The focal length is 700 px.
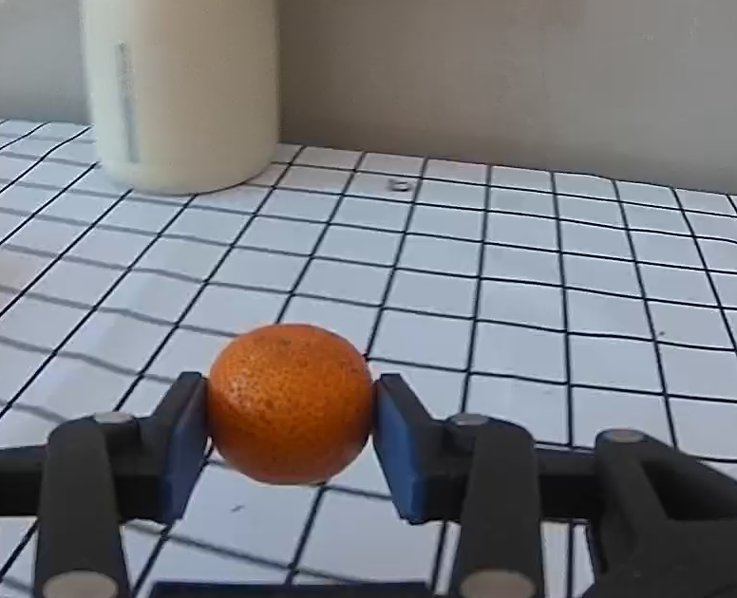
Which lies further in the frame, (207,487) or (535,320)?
(535,320)

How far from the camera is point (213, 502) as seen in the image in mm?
251

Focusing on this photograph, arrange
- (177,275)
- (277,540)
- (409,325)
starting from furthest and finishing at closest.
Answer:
1. (177,275)
2. (409,325)
3. (277,540)

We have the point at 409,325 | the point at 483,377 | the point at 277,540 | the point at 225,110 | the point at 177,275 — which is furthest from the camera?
the point at 225,110

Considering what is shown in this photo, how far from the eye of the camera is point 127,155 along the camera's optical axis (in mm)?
435

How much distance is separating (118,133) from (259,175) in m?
0.10

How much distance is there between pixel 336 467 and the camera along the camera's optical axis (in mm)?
132

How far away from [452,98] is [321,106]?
4.04 inches

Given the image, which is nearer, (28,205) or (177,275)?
(177,275)

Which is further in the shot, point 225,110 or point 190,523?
point 225,110

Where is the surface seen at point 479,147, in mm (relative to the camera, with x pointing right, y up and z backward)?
(86, 114, -530)

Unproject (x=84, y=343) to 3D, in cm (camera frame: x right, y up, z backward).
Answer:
(-13.6, -2.3, -32.3)

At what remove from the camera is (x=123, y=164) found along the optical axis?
44.0cm

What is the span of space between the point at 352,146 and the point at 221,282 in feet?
0.71

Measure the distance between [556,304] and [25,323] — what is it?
0.28 meters

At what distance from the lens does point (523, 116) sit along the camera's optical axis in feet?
1.68

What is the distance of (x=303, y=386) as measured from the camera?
0.13 m

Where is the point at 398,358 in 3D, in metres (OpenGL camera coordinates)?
(0.014, -0.028, -0.328)

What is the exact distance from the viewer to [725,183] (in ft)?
1.65

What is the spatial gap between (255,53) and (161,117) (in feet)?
0.24

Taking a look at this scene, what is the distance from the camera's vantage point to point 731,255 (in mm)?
414

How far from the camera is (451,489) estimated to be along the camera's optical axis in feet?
0.33

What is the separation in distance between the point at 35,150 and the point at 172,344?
0.28 metres
